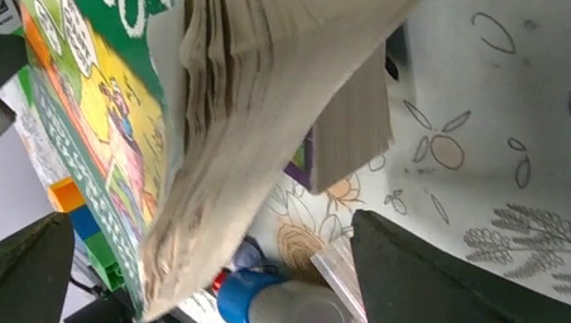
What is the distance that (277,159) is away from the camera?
0.396 ft

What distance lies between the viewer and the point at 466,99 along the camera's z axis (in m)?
0.13

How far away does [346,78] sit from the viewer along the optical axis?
0.356ft

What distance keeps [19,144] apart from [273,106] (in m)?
0.79

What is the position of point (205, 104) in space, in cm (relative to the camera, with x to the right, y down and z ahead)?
(-1.4, -1.0, 9.0)

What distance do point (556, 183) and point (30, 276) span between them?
0.362 feet

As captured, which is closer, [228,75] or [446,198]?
[228,75]

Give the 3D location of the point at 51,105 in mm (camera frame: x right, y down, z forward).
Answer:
(-106, -25, 234)

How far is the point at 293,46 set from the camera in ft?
0.29

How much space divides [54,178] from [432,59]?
23.17 inches

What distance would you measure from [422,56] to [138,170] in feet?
0.28

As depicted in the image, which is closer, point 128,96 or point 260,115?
point 260,115

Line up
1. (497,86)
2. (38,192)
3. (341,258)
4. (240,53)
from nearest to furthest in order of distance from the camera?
(240,53), (497,86), (341,258), (38,192)

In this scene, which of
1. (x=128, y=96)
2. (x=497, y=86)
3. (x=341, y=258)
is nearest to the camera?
(x=497, y=86)

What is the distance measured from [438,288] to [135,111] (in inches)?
3.42

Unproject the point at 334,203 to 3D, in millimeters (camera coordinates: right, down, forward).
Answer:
(15, 14, 187)

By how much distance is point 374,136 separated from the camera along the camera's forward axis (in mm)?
131

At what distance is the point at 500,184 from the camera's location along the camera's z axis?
0.13 meters

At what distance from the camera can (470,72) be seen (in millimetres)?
123

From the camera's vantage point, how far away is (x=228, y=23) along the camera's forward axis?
8.5 cm

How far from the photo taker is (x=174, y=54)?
0.09 meters

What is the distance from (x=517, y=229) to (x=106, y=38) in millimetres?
110
